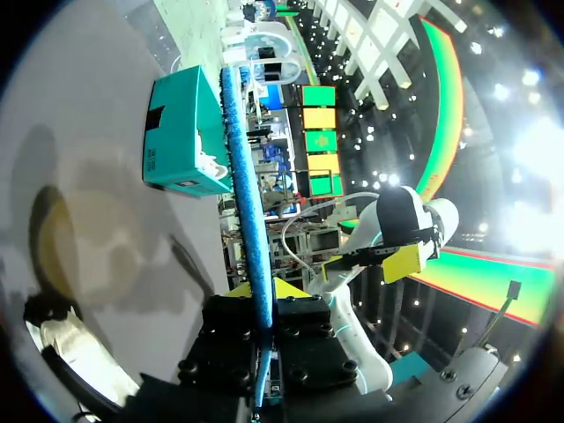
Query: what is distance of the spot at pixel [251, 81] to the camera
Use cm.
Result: 485.5 cm
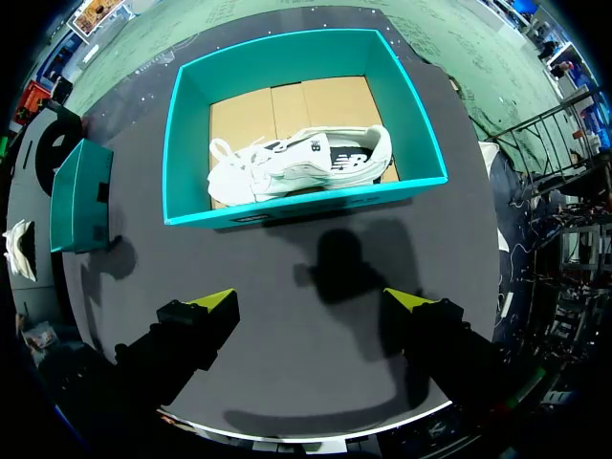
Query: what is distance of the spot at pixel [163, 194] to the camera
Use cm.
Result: 21.8 cm
